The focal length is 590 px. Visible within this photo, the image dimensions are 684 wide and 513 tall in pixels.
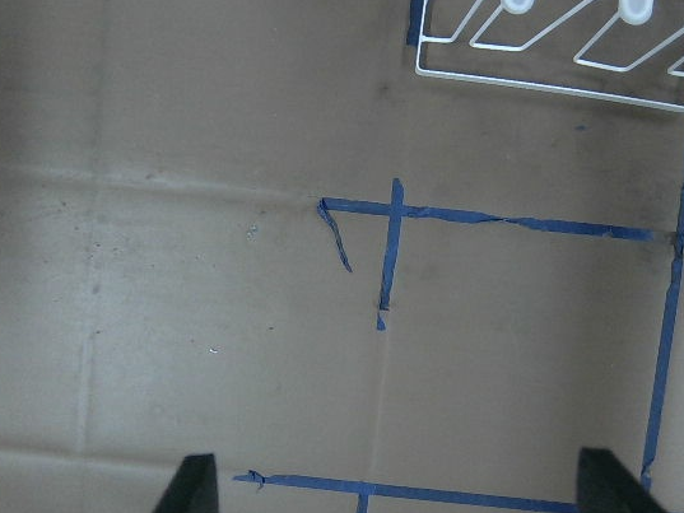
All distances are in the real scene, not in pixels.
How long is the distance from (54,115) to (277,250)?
0.707 feet

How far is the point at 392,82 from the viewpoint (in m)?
0.484

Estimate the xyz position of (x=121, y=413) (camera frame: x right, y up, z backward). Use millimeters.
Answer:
(-188, -134, -510)

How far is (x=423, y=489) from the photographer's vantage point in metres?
0.508

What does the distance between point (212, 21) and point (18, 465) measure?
1.355 feet

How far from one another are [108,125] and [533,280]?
0.375 meters

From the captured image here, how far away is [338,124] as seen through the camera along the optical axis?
48.7cm

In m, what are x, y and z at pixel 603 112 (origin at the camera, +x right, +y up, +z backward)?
(0.214, 0.118, -0.482)

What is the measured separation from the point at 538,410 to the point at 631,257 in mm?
150

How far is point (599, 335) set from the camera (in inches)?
19.48

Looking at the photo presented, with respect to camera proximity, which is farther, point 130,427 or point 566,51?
point 130,427

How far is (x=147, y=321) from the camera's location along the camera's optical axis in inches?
19.82

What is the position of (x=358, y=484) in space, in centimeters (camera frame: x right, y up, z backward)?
(1.4, -19.5, -50.9)

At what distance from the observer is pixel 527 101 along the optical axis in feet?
1.582

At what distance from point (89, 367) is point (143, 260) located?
103 millimetres

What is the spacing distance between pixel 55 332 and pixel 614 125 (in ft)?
1.635

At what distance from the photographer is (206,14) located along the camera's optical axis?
484 millimetres

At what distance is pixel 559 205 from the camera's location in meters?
0.488

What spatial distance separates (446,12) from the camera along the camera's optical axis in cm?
47.8
